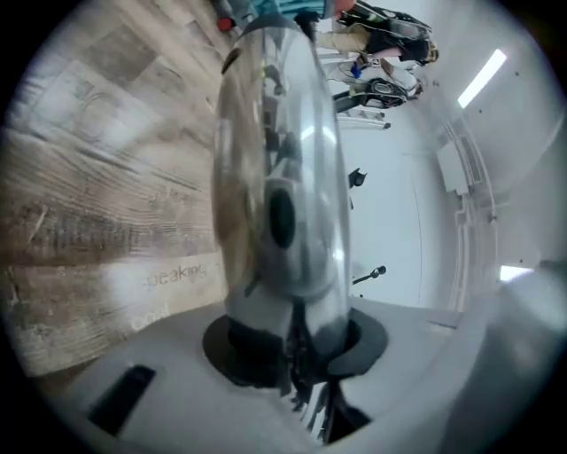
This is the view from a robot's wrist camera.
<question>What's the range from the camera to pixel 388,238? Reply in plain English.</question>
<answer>The scene depth at pixel 388,238 is 2.02 m.</answer>
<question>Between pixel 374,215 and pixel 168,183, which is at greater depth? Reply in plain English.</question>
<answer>In this photo, of pixel 374,215 and pixel 168,183, the more distant one is pixel 374,215.</answer>
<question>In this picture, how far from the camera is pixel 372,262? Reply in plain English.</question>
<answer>The z-distance from the camera to pixel 372,262 is 2.05 m.</answer>
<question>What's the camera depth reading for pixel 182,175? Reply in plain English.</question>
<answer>Pixel 182,175 sits 0.17 m from the camera.</answer>
